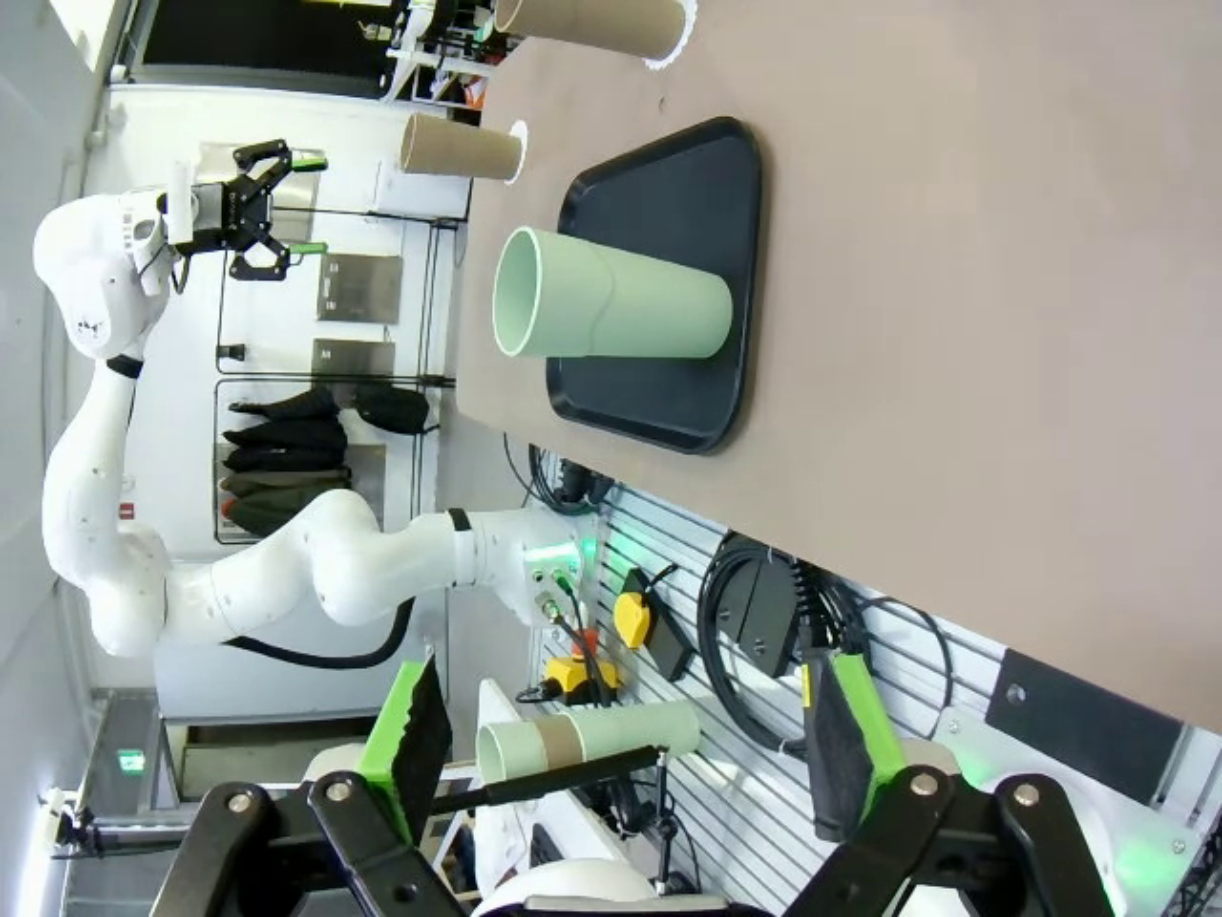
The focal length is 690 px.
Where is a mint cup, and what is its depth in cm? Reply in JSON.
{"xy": [611, 295], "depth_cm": 43.9}
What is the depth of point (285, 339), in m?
3.713
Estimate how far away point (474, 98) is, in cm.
303.6
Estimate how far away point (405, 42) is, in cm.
258.7
